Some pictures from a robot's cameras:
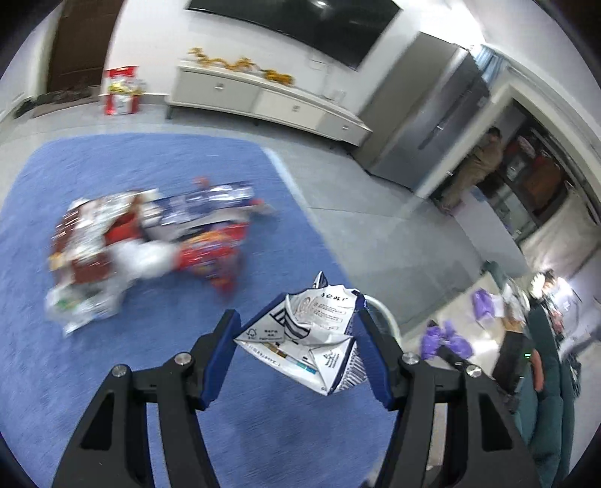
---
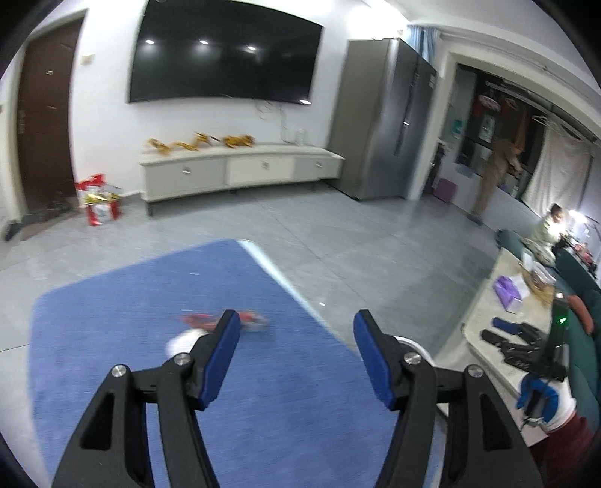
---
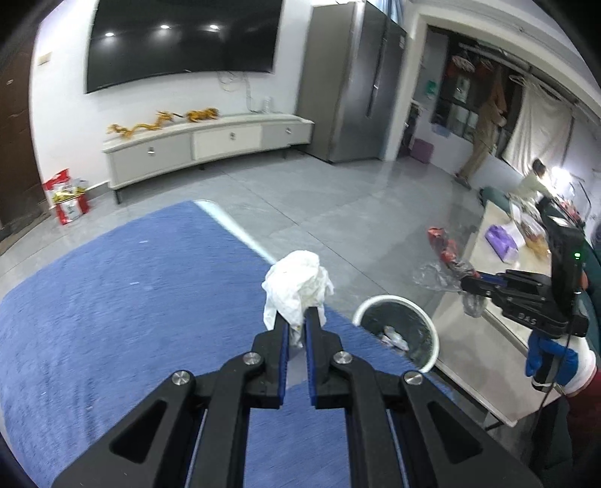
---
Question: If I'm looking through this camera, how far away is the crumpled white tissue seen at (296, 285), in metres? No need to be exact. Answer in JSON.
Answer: {"value_m": 0.1}

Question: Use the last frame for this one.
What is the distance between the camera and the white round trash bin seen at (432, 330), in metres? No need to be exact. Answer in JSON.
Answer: {"value_m": 0.5}

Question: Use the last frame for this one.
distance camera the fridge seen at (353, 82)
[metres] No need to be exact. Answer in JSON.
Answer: {"value_m": 1.6}

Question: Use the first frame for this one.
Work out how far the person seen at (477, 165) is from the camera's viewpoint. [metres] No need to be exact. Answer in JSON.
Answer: {"value_m": 2.3}

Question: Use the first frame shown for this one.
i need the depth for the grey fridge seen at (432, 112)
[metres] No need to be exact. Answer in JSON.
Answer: {"value_m": 1.6}

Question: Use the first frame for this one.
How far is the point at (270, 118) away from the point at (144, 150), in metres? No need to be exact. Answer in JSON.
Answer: {"value_m": 1.5}

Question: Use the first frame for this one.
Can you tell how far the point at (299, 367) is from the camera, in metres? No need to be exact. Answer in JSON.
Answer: {"value_m": 0.1}

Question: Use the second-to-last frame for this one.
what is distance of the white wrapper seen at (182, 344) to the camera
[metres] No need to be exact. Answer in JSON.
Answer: {"value_m": 0.3}

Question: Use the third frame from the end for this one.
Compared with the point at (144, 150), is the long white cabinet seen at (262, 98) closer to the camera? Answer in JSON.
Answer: {"value": false}

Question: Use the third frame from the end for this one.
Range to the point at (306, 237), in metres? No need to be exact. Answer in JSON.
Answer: {"value_m": 0.4}

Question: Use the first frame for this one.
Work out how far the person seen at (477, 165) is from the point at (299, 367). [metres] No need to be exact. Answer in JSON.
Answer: {"value_m": 3.6}

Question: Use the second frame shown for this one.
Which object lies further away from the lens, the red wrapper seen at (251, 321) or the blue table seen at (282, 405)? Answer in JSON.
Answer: {"value": "red wrapper"}

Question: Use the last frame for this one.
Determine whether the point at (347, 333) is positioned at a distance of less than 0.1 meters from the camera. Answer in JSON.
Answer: {"value": false}

